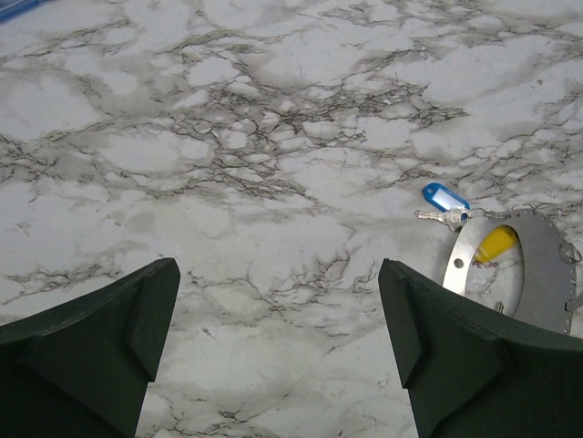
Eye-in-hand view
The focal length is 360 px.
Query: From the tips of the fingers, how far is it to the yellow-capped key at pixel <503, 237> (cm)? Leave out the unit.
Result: 28.1
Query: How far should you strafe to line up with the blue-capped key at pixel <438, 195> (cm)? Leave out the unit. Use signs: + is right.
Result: 15.0
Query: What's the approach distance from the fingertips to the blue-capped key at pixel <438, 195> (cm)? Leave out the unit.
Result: 16.7
